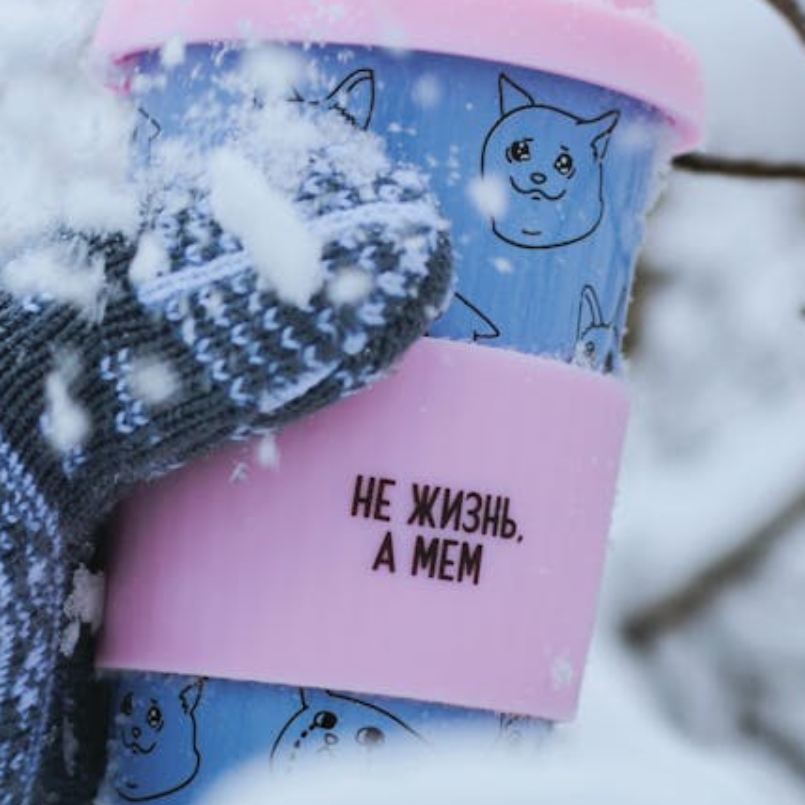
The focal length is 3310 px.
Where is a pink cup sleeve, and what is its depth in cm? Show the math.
Location: (388, 540)
Endpoints: (110, 610), (614, 484)
Apparent span = sqrt((614 - 110)^2 + (610 - 484)^2) = 520 px
Physical span ≈ 8.3 cm
Depth = focal length * physical span / apparent span = 3310 * 8.3 / 520 = 52.8 cm
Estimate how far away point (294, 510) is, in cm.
52.8
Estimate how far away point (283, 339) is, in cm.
50.0
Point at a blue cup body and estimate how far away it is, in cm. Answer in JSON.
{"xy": [510, 294], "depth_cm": 53.4}
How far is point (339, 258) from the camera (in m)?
0.500
